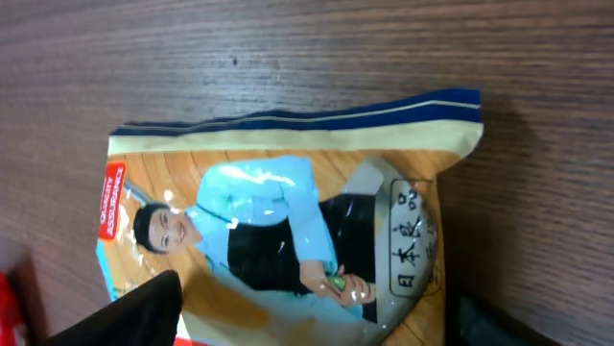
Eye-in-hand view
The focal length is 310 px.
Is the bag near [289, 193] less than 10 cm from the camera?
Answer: Yes
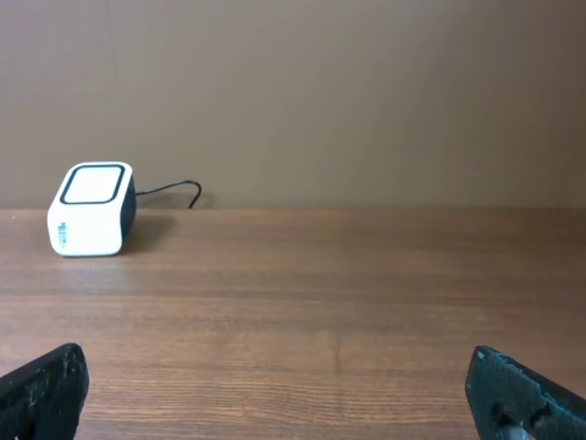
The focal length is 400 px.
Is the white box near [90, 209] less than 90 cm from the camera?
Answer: Yes
